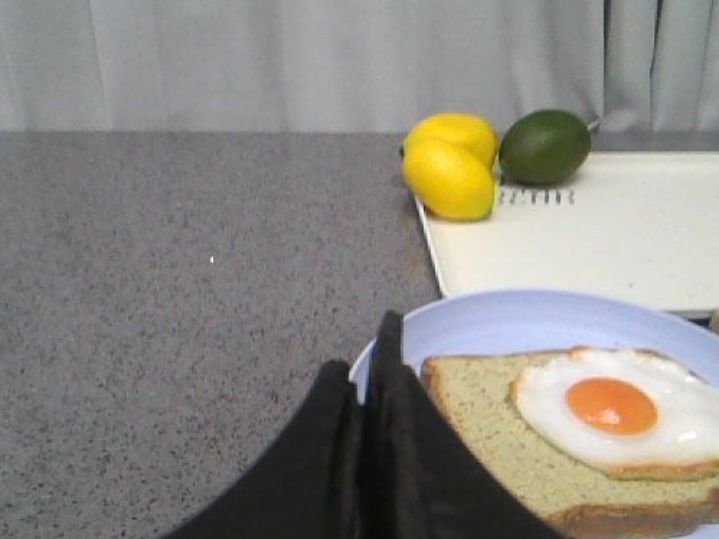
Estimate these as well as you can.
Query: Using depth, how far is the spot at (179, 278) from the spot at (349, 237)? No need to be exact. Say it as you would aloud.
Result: Thirteen centimetres.
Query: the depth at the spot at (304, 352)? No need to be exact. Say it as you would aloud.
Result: Forty-two centimetres.
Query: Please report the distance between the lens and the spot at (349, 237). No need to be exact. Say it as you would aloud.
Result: Fifty-five centimetres.
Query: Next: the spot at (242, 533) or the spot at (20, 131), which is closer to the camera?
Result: The spot at (242, 533).
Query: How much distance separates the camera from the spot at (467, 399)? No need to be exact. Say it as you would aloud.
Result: Thirty-five centimetres.
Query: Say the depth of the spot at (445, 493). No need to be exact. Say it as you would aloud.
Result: Seven centimetres.
